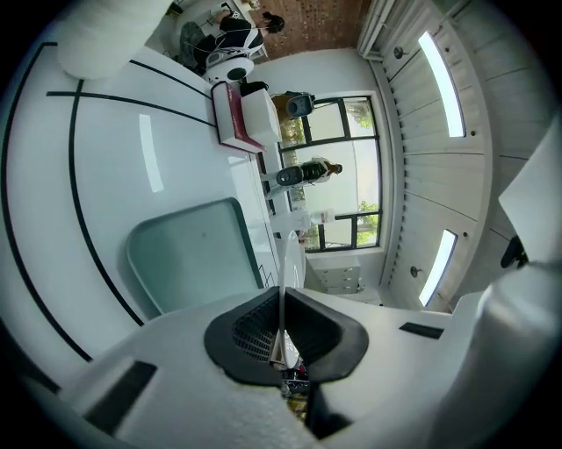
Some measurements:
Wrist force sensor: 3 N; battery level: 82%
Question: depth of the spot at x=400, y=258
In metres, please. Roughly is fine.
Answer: The distance between the lens and the spot at x=400, y=258 is 2.4 meters.

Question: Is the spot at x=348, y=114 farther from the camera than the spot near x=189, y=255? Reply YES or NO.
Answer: YES

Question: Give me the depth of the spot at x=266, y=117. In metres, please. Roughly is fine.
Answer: The camera is separated from the spot at x=266, y=117 by 0.3 meters.

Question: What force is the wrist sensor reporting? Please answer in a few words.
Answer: It reports 3 N.

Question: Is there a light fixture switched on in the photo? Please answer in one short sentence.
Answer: Yes, bright light fixtures are lit on the ceiling.

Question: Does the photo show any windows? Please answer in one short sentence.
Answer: Yes, there are windows with dark frames.

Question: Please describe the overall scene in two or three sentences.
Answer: The photo is a wide-angle, sideways view of a bright indoor room, with a white surface marked by black lines and a grey-green tray-like object resting on it. Dark-framed windows, chairs and people can be seen in the background, and lit fixtures line the pale ceiling. Part of a white device with a black fitting fills the nearest part of the view.

